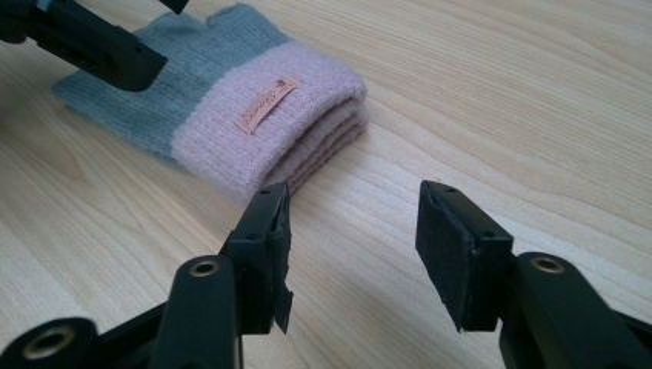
- What's the z-distance of the spot at pixel (252, 146) from the camera?
a) 5 in
b) 9 in
- a
- Say the depth of the spot at pixel (239, 40).
a) 7 in
b) 11 in
- a
- Could you work out the distance between the spot at pixel (252, 146) and the spot at pixel (85, 106)?
a) 3 in
b) 2 in
c) 5 in
d) 1 in
- c
- Tell me how far into the scene the spot at pixel (46, 219) sits, measured from the camera.
a) 3 in
b) 14 in
c) 7 in
- c
- How much further away from here is the spot at pixel (518, 111) than the spot at pixel (254, 186)?
a) 6 in
b) 2 in
c) 3 in
- b
